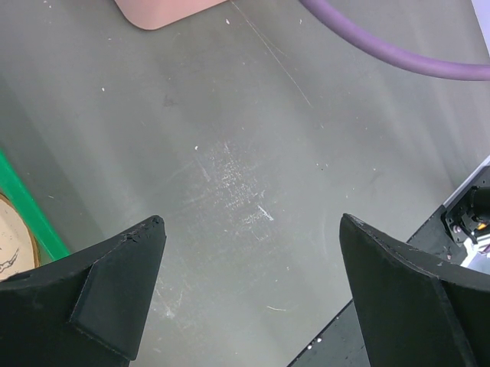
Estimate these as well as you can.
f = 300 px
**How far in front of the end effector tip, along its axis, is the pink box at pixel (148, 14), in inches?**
9.7 inches.

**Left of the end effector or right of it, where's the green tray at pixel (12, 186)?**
From what I can see, left.

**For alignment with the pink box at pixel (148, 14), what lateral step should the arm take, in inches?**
Probably 4.2 inches left.

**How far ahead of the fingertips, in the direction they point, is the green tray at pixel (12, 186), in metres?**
0.047 metres from the fingertips.

